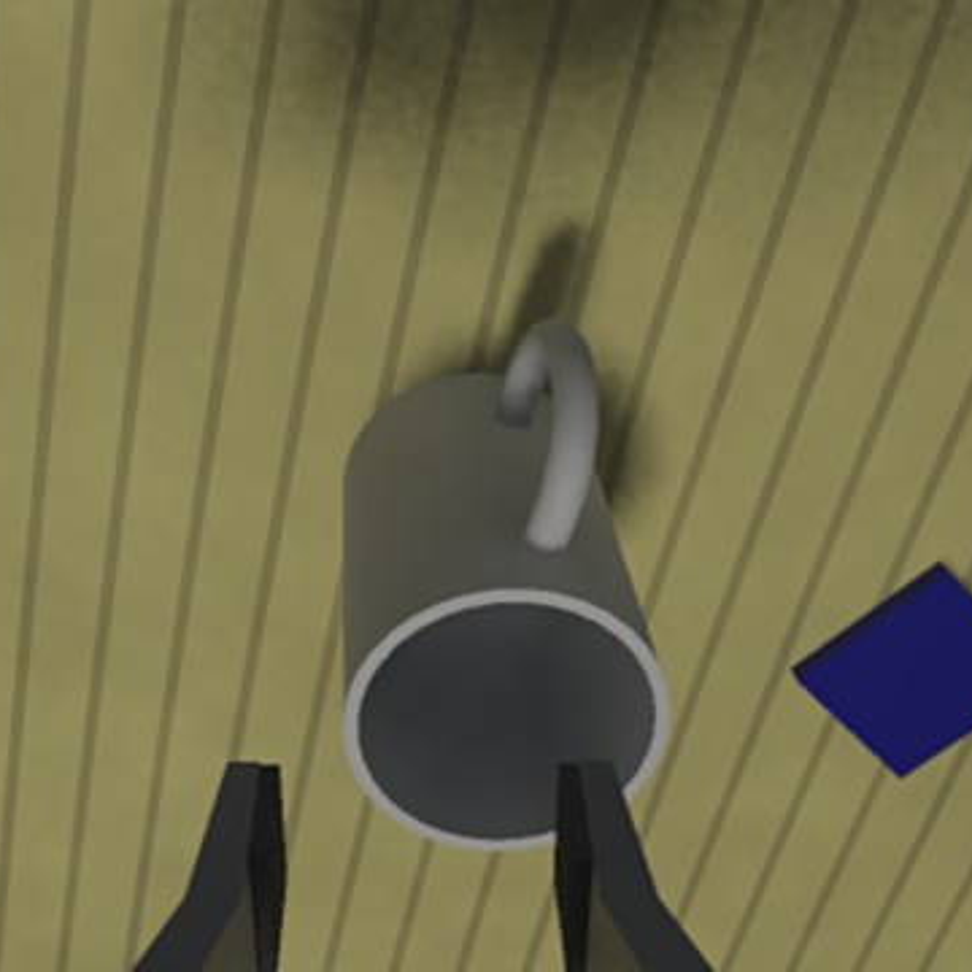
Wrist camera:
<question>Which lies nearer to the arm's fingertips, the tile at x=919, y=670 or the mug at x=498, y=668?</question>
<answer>The mug.</answer>
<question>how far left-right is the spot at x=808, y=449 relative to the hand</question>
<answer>11.0 centimeters right.</answer>
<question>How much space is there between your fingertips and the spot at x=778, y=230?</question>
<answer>Around 24.6 centimeters.</answer>
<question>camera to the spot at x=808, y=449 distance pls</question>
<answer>Around 39.9 centimeters.</answer>
